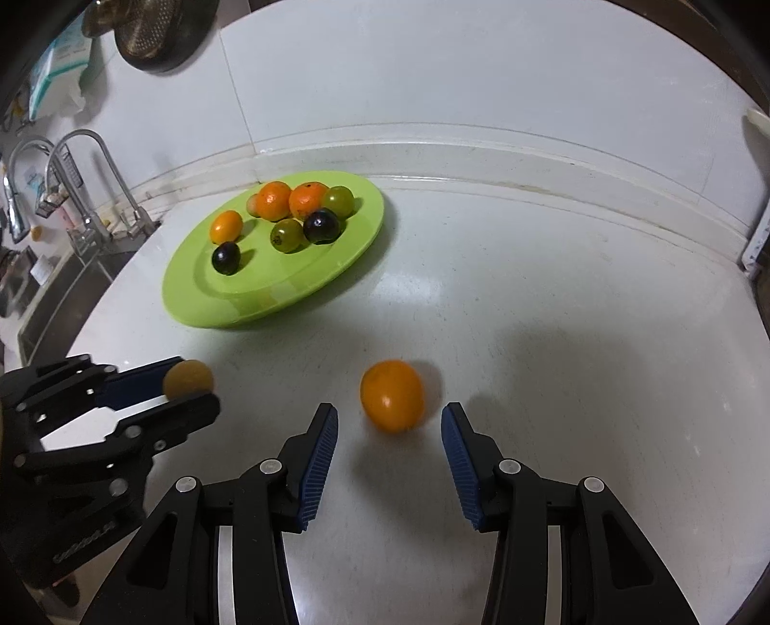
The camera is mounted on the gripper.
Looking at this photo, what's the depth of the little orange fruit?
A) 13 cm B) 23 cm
A
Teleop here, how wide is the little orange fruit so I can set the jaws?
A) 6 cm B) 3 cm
B
